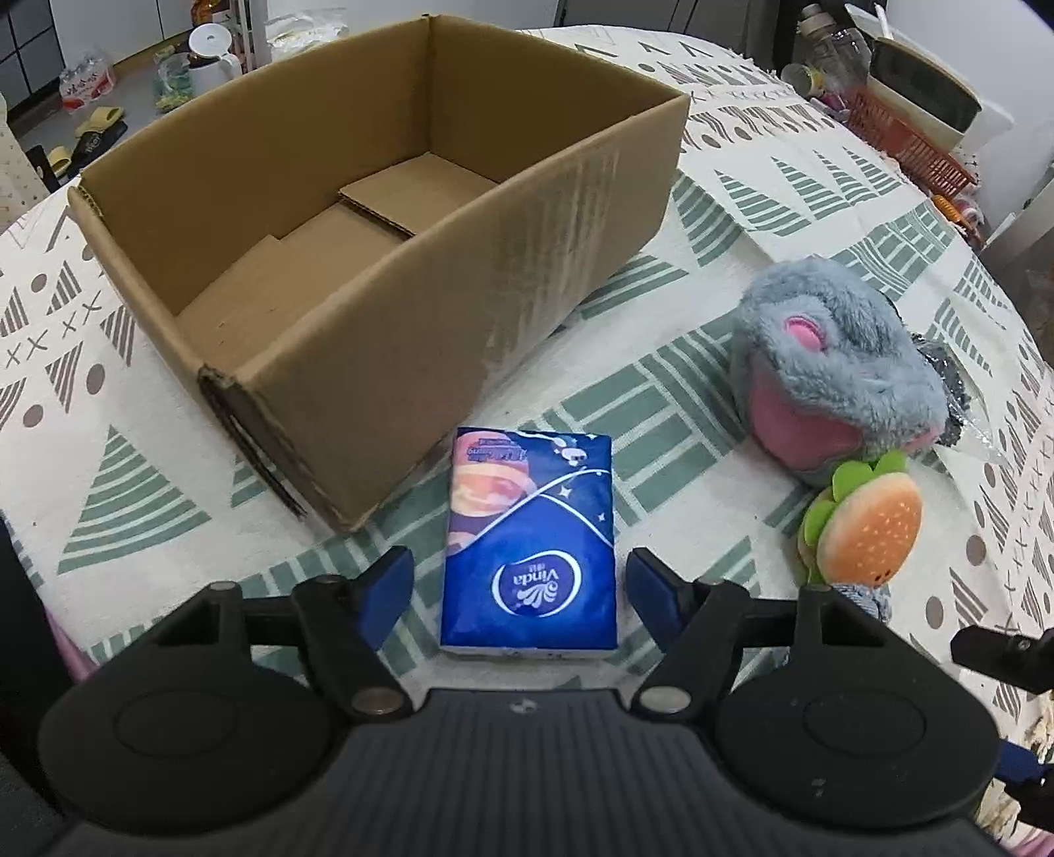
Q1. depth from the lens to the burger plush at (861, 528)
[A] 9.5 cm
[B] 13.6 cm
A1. B

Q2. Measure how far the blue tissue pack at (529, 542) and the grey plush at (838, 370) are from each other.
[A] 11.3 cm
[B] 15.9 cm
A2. A

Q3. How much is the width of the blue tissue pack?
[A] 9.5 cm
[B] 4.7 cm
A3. B

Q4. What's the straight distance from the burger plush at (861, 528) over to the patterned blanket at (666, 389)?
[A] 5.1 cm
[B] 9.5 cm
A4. B

